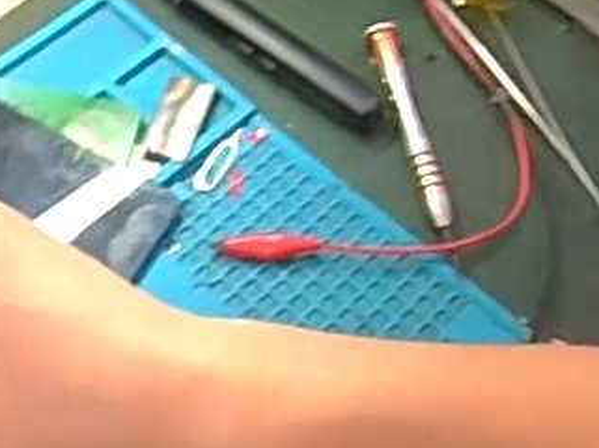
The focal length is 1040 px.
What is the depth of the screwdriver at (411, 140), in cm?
40.4
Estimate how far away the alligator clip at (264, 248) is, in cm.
38.0
